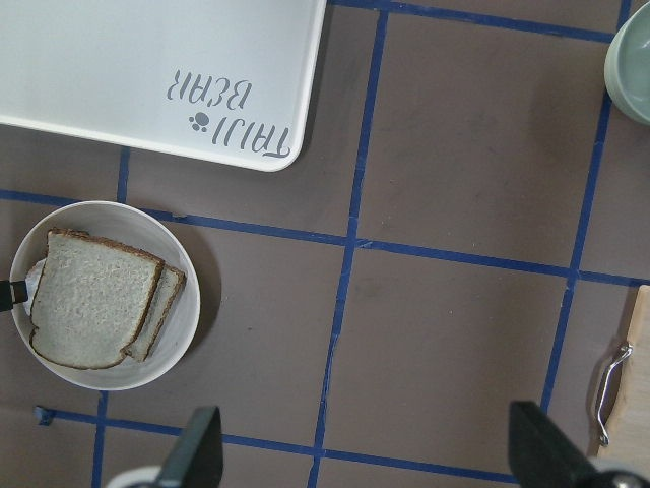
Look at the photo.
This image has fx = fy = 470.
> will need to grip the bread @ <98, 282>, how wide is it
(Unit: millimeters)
106 millimeters
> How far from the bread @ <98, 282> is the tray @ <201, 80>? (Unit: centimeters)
22.8 centimeters
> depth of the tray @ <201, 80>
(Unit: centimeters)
47.8 centimeters
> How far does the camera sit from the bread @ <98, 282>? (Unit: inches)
18.5 inches
